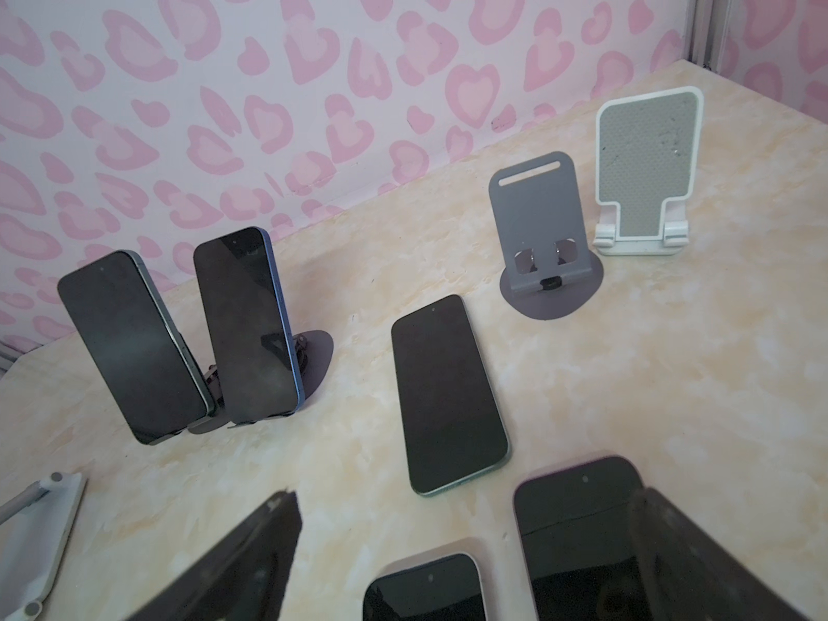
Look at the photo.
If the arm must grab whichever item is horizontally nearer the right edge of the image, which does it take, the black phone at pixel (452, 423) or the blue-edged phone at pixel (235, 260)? the black phone
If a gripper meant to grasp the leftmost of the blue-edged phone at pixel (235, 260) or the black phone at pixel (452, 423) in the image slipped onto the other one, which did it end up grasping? the black phone
